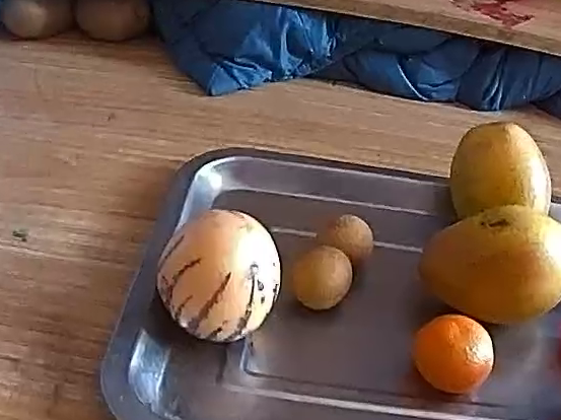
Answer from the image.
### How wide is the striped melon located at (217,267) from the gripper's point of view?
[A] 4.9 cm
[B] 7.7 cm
A

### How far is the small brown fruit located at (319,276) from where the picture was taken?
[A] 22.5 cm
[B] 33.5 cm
B

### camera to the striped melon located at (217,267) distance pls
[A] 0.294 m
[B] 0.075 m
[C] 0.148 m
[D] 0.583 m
A

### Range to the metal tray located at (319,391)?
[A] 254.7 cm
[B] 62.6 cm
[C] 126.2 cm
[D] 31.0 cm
D

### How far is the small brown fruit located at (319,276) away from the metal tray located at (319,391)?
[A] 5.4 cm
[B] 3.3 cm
A

